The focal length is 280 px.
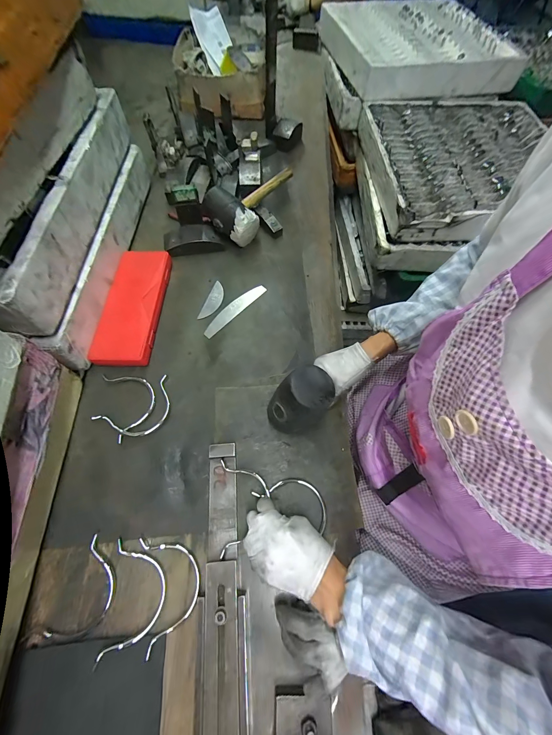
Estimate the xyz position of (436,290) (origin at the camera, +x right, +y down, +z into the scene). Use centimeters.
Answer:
(23.2, -11.2, 41.0)

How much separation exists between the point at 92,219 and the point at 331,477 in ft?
1.984

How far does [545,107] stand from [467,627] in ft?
5.436

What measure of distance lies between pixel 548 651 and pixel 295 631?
0.238m

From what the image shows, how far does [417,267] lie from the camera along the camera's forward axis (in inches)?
32.06

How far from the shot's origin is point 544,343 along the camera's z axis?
0.194 meters

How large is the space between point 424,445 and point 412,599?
16.7 centimetres

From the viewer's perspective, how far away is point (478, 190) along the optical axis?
0.807 m

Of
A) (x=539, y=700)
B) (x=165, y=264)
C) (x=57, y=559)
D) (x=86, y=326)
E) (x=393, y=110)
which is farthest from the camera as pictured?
(x=393, y=110)

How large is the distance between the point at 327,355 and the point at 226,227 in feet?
1.210

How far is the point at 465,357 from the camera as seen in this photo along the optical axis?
0.761 ft

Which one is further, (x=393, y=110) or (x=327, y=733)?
(x=393, y=110)

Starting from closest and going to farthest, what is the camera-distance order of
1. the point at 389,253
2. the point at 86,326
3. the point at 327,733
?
1. the point at 327,733
2. the point at 86,326
3. the point at 389,253

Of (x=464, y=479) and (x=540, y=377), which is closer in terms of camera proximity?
(x=540, y=377)

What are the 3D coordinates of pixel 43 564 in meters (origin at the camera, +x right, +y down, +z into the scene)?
(-0.317, 0.269, 0.386)

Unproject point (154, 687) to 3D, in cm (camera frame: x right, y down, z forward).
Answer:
(-14.2, 37.5, 33.2)

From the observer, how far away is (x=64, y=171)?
0.458 metres

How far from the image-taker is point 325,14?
1.161 meters

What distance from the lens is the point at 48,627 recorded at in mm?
355

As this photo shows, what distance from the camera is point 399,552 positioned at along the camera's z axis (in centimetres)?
46.2

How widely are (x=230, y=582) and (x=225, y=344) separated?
36.0 cm

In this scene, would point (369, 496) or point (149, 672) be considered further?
point (369, 496)

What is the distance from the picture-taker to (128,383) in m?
0.490
